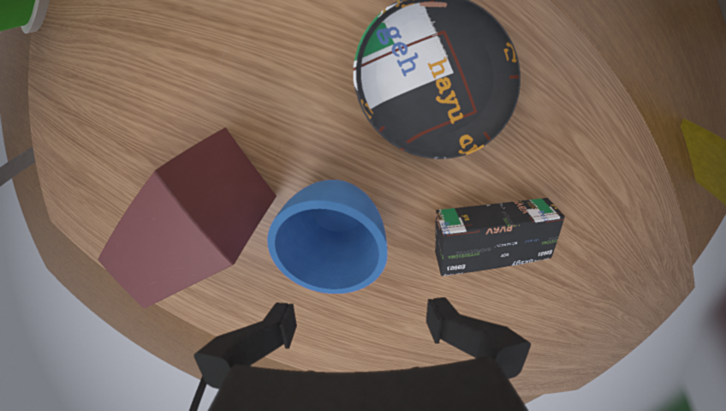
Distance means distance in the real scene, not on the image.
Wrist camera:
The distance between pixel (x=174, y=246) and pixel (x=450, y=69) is 19.2 cm.
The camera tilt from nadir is 31 degrees.
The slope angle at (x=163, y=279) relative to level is 0 degrees.
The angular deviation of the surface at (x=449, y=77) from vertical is 90 degrees.
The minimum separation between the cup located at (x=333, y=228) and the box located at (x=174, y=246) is 1.1 cm.
